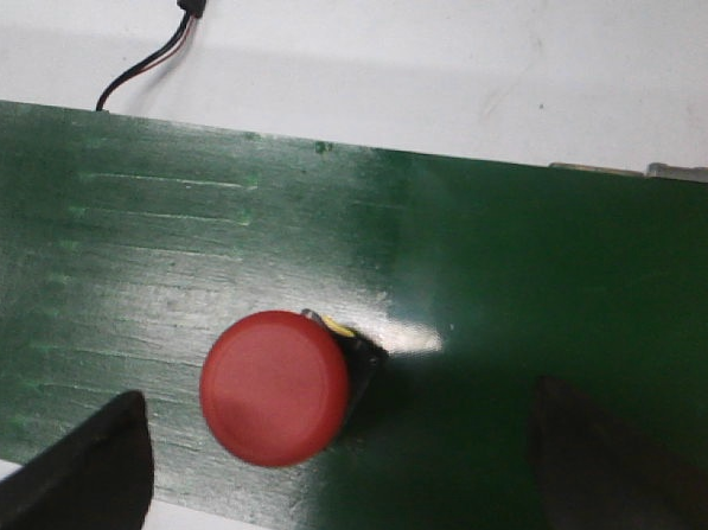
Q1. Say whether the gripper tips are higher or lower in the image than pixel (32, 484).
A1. higher

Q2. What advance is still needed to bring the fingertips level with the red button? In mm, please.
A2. 19 millimeters

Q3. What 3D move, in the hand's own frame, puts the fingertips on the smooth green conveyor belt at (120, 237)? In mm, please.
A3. left by 91 millimeters, up by 0 millimeters, forward by 129 millimeters

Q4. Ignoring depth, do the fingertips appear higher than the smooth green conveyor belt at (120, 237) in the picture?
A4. no

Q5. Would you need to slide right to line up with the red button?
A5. no

